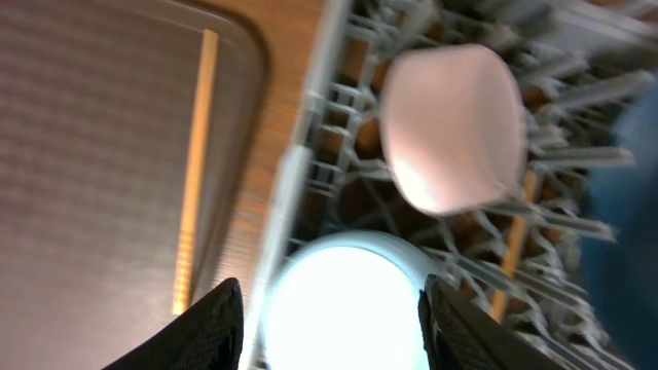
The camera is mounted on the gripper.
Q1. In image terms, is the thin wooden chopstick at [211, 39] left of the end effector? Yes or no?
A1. yes

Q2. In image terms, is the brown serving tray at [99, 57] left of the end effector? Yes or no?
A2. yes

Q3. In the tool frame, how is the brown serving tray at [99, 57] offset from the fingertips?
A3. left: 7.4 inches, up: 2.1 inches, forward: 8.6 inches

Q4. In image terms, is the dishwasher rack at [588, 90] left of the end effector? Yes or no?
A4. no

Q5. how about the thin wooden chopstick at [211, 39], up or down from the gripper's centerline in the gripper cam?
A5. up

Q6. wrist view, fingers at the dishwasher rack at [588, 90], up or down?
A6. up

